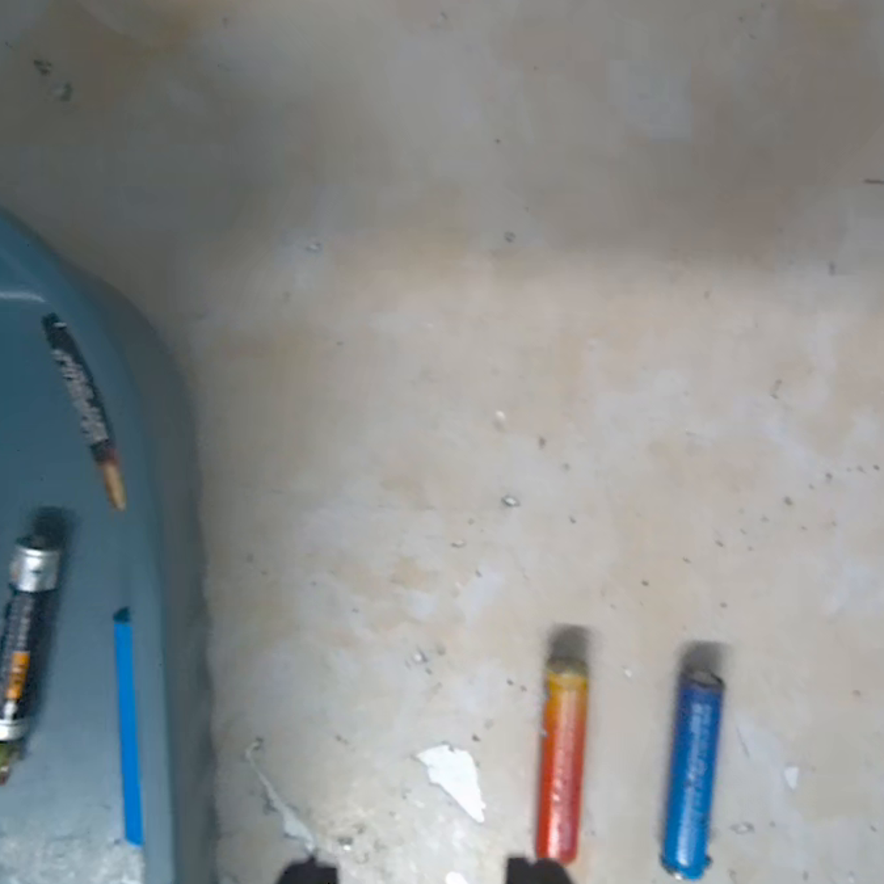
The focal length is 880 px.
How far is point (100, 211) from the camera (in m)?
0.201
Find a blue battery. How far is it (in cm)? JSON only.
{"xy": [701, 693], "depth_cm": 19.5}
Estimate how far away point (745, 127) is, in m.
0.195
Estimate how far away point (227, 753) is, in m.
0.209
